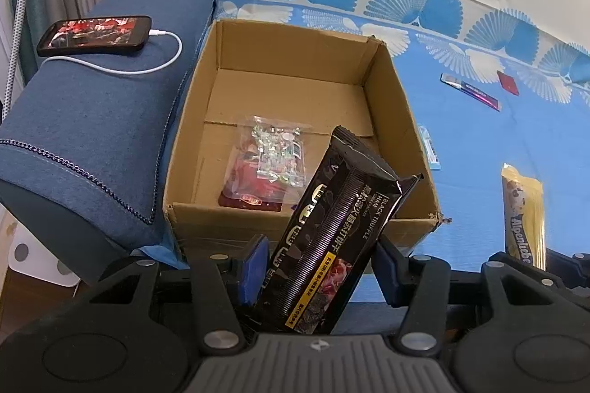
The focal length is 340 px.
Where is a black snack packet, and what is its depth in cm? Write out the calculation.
Position in the image: (336, 219)
Opposite edges: (289, 223), (365, 267)
Apparent span = sqrt((365 - 289)**2 + (267 - 223)**2) = 88 px
Real span ~ 3.9 cm
Distance from the camera = focal length * real span / apparent span = 340 * 3.9 / 88 = 15.1 cm
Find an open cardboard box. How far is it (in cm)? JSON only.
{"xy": [402, 111], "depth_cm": 44.8}
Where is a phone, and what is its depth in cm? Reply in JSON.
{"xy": [94, 34], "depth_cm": 33.7}
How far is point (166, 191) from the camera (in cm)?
28.4
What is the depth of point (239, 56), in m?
0.538
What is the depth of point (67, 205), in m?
0.238
